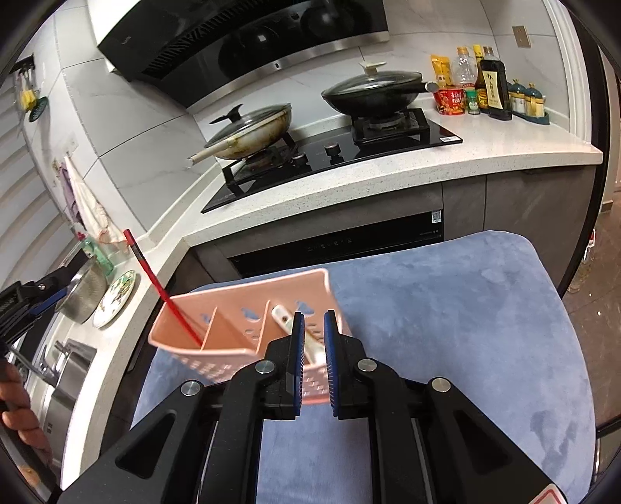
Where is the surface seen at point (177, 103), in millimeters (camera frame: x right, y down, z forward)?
(-591, -688, 762)

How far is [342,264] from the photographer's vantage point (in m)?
0.385

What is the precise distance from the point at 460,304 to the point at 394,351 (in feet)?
0.337

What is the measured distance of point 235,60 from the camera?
2.040 feet

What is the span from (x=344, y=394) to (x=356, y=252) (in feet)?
1.806

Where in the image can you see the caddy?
(217, 310)

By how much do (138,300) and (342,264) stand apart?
46.0 centimetres

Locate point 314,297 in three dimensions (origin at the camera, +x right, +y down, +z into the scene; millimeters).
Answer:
(2, 30, 195)

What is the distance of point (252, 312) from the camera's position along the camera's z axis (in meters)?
0.225

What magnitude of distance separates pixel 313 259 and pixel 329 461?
50.1 cm

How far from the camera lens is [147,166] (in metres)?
0.631

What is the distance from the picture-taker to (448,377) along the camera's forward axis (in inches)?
7.99

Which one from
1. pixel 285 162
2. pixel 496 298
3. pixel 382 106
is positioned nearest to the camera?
pixel 496 298

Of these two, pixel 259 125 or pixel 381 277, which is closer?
pixel 381 277

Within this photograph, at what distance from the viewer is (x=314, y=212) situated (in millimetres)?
529

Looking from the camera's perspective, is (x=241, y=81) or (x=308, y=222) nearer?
(x=308, y=222)

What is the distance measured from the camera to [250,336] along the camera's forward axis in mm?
255

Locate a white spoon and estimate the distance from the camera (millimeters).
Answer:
(285, 316), 210 millimeters

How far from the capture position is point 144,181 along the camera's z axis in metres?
0.619
